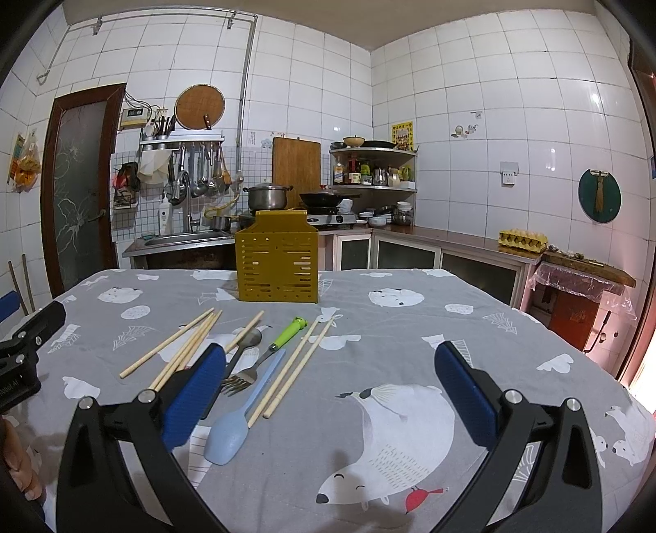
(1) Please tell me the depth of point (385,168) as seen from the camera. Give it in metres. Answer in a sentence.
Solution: The camera is separated from point (385,168) by 2.10 meters.
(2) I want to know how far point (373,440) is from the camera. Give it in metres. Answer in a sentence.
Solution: The image puts point (373,440) at a depth of 0.17 meters.
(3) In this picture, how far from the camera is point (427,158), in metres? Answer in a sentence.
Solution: The distance between the lens and point (427,158) is 1.86 meters.
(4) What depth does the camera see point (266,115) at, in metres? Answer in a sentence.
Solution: Point (266,115) has a depth from the camera of 1.65 meters.
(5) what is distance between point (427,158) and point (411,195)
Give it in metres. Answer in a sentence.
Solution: The estimated distance from point (411,195) to point (427,158) is 0.37 meters.
